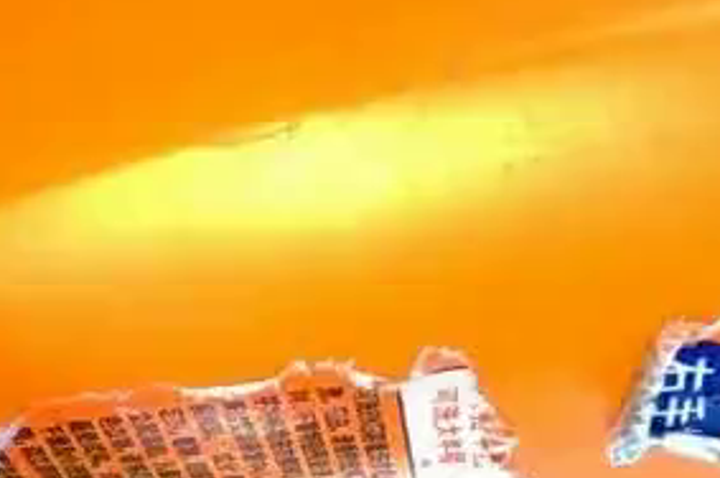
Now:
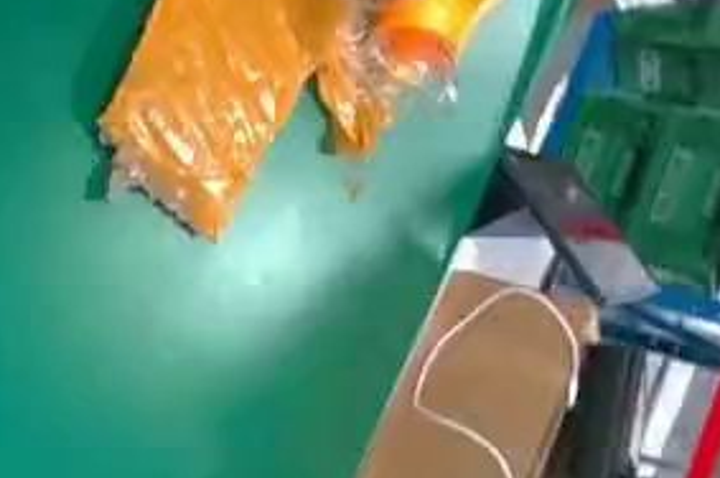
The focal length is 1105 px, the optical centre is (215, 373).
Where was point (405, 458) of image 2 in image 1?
out of view
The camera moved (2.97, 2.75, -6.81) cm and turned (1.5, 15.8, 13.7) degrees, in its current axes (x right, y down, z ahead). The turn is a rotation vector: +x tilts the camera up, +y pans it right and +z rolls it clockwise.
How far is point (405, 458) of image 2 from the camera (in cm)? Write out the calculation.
Match in image 1: out of view, so can't triangulate
Depth ≈ 86.0 cm
